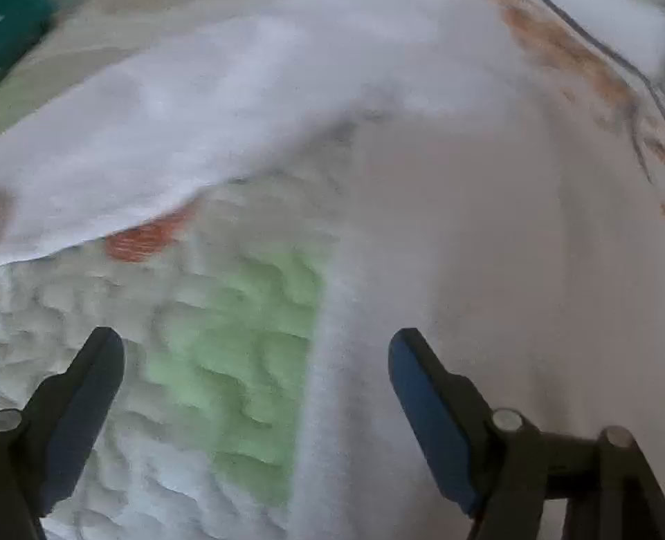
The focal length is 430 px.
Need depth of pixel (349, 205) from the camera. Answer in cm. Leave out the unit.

18.2

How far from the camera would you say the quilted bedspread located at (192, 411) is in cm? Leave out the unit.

14.3

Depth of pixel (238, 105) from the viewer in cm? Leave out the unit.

20.2

